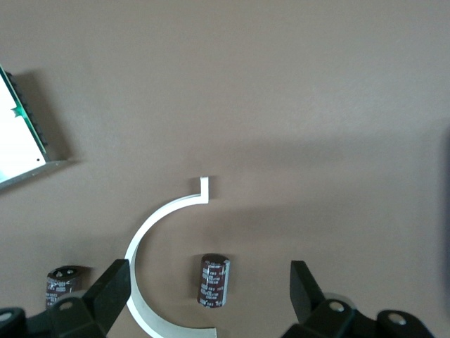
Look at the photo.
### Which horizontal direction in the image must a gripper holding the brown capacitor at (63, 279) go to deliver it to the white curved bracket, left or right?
right

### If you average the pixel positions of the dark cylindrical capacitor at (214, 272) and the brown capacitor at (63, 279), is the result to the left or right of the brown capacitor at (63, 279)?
right

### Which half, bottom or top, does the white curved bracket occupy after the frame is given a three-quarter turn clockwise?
bottom

